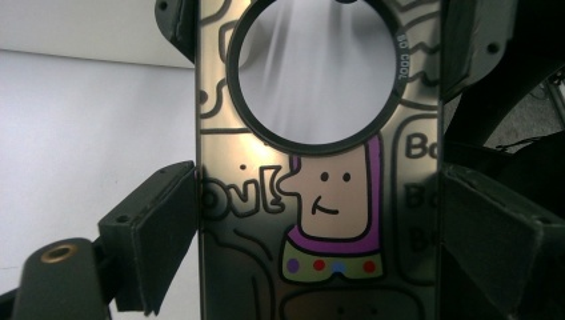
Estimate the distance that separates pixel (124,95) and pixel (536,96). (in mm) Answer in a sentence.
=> The distance of pixel (124,95) from pixel (536,96) is about 1428 mm.
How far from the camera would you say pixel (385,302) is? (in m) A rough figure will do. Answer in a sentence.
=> The distance between the lens and pixel (385,302) is 0.08 m.
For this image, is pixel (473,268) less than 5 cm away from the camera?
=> no
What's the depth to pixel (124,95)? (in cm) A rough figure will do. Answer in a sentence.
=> From the lens, pixel (124,95) is about 23 cm away.
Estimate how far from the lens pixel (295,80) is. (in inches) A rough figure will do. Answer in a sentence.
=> The distance from the camera to pixel (295,80) is 4 in.
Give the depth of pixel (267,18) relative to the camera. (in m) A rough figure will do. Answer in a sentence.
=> Pixel (267,18) appears at a camera distance of 0.09 m.
